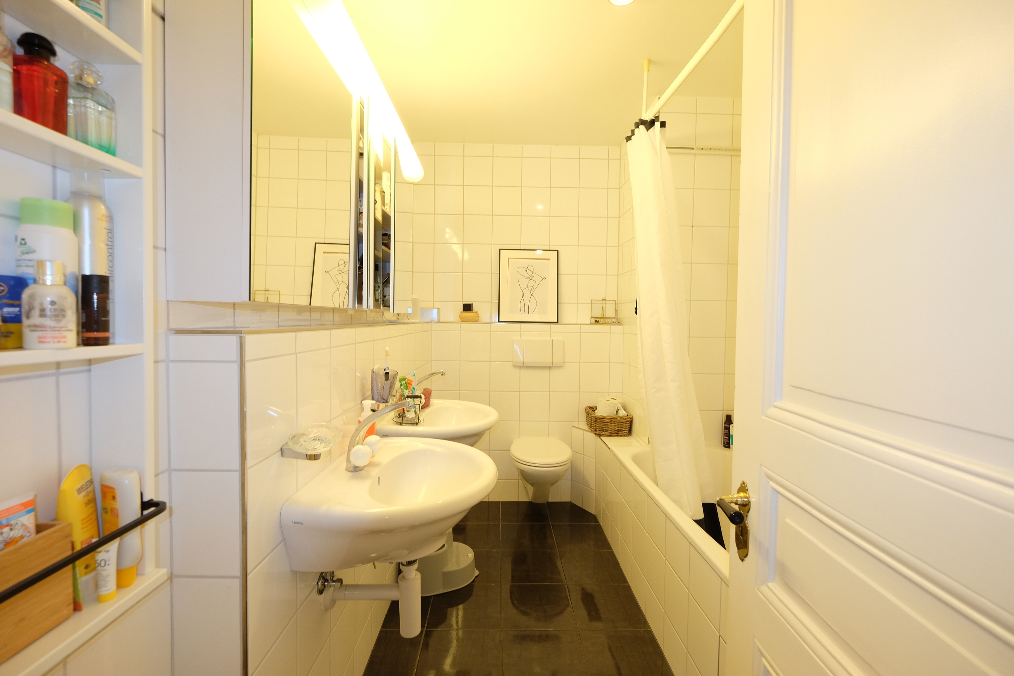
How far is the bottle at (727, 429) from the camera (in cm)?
228.1
